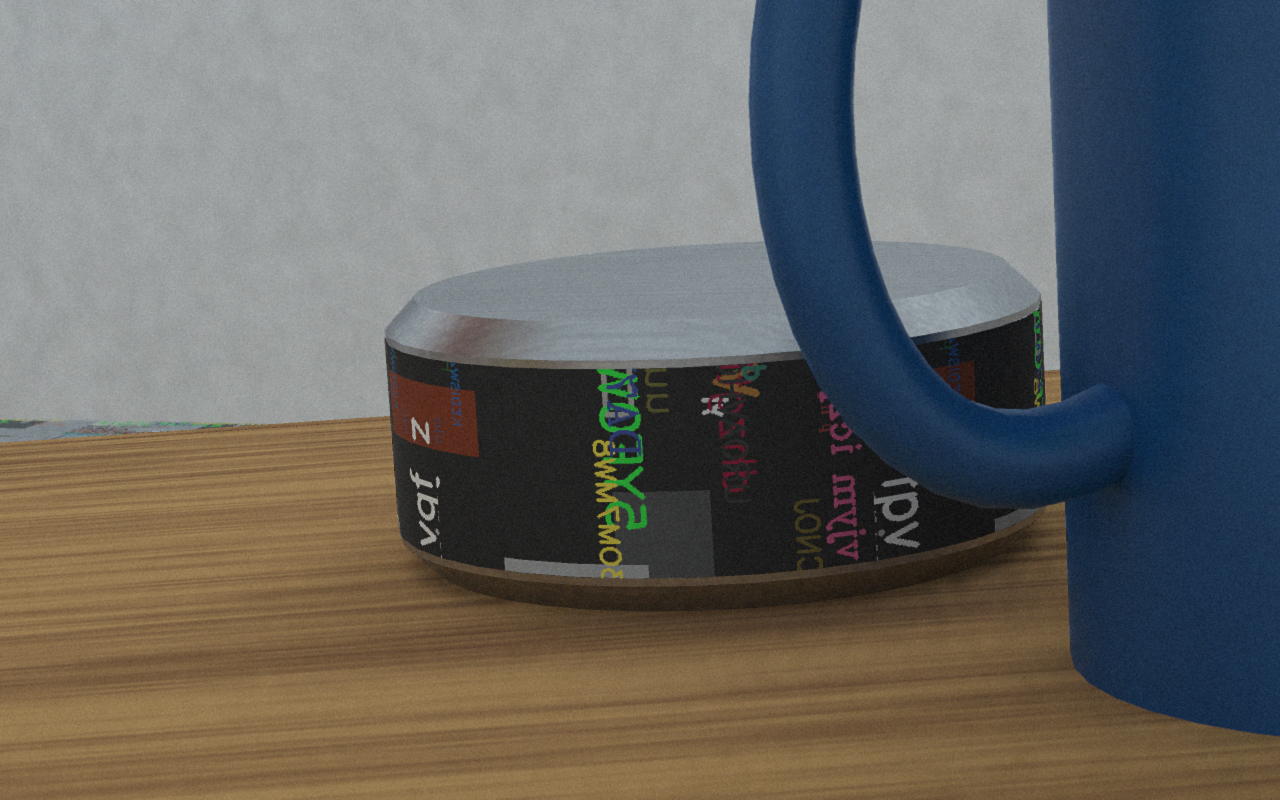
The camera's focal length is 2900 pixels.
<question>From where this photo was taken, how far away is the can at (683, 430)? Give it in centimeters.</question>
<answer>33.7 centimetres</answer>
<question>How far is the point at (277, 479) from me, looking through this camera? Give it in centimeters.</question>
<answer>44.4 centimetres</answer>
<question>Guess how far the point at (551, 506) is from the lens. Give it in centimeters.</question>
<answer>34.4 centimetres</answer>
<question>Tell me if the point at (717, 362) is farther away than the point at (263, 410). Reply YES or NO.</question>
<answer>NO</answer>
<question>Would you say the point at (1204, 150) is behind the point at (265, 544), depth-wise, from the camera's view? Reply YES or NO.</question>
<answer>NO</answer>
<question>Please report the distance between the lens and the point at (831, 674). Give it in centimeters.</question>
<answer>31.3 centimetres</answer>
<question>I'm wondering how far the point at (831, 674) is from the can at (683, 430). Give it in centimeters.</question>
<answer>3.9 centimetres</answer>
